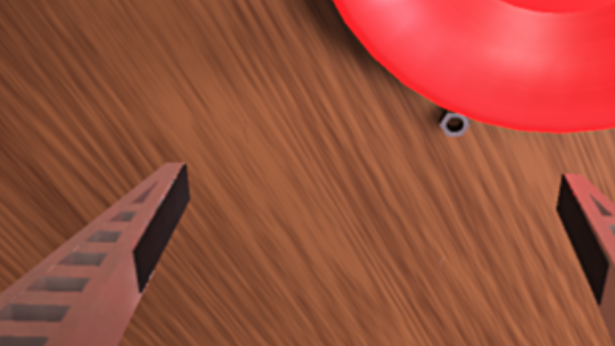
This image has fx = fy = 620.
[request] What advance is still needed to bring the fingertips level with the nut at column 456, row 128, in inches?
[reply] 3.0 in
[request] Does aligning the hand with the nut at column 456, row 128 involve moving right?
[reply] yes
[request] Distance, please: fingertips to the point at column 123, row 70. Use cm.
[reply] 11.8 cm
